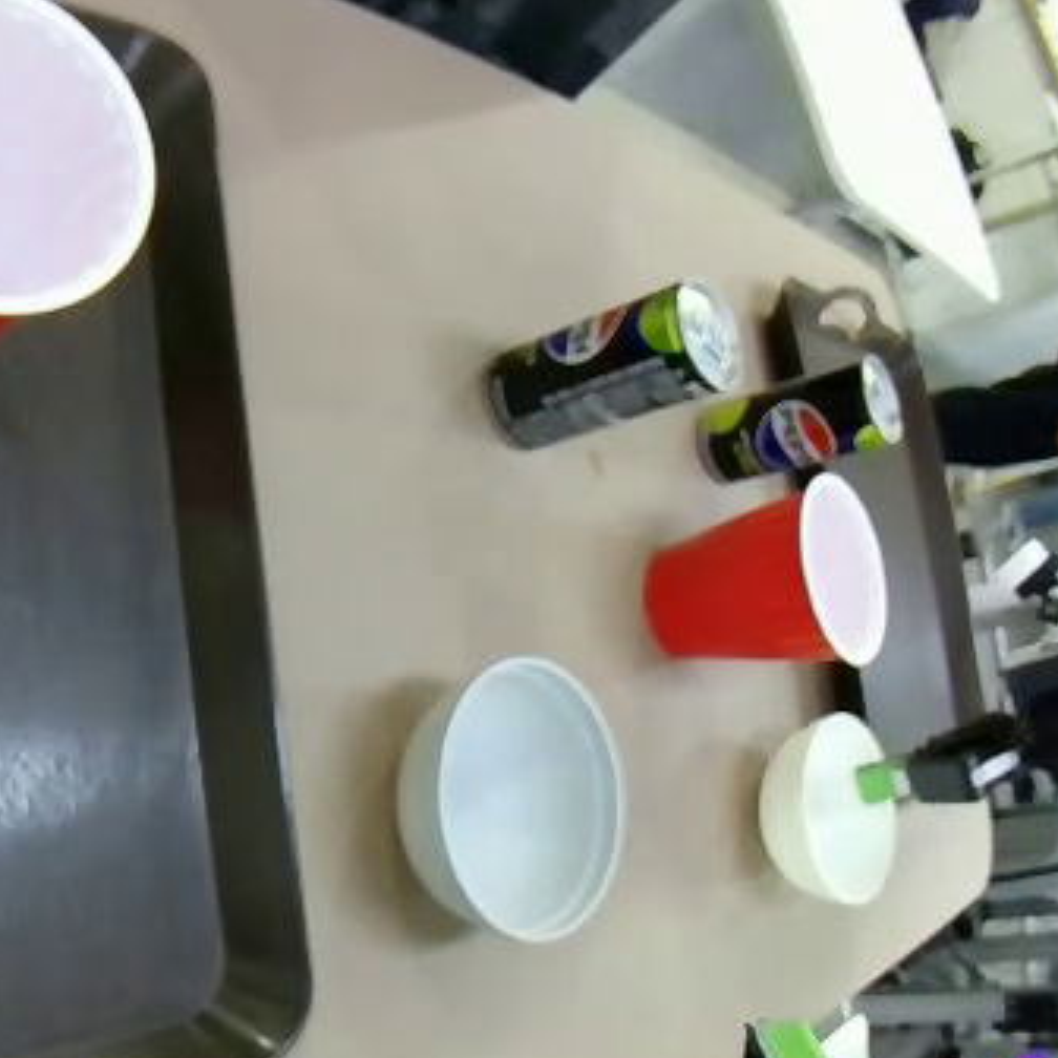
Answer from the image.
> The dark can at (656, 351) less wide than 7 cm?
Options: No | Yes
Yes
> How far is the dark can at (656, 351) from me, looking through this camera?
Options: 22 cm | 99 cm | 46 cm
46 cm
